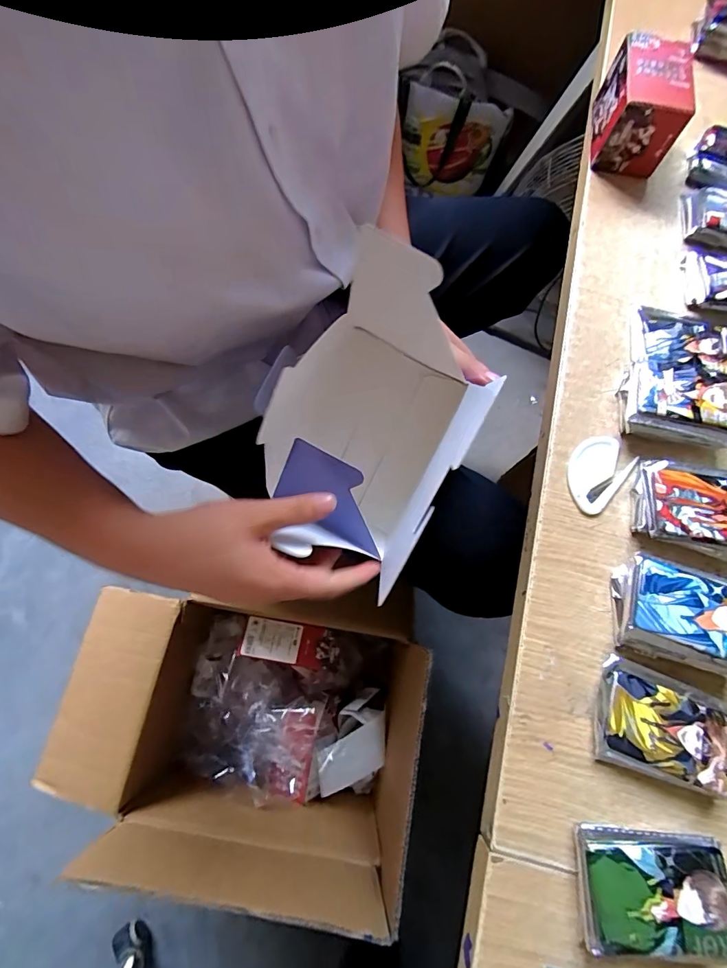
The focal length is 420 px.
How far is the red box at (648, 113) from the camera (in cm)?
42.4
